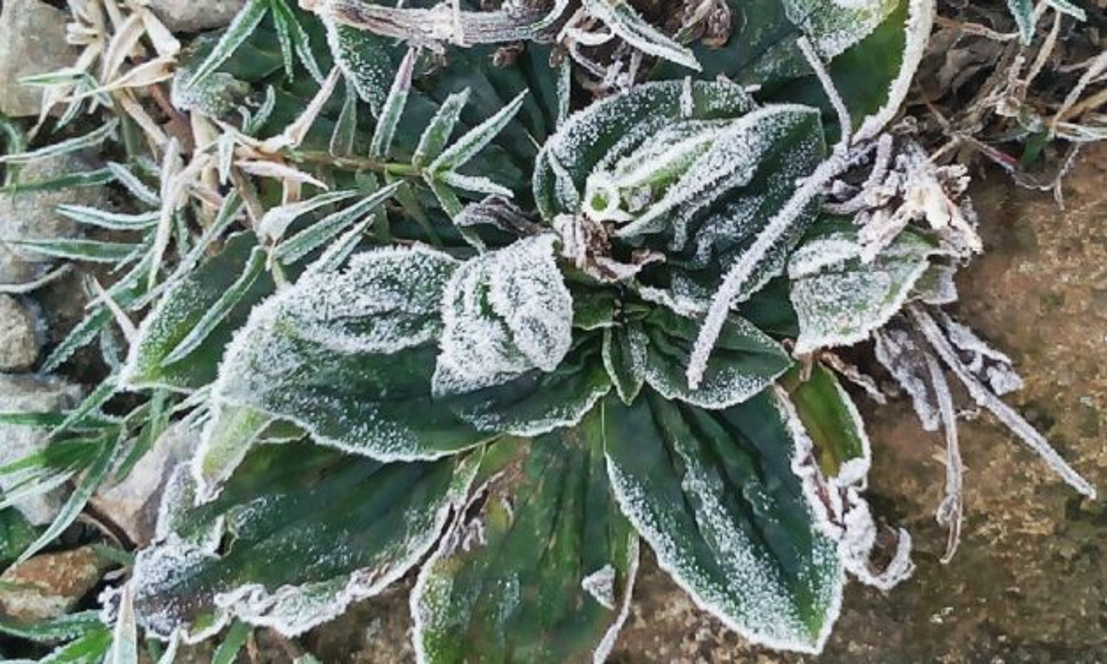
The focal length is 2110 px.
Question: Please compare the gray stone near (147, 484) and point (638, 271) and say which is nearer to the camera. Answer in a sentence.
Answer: Point (638, 271) is in front.

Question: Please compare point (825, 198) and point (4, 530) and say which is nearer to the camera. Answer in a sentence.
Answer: Point (825, 198) is in front.

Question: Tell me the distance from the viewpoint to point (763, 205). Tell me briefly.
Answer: Depth: 403 millimetres.

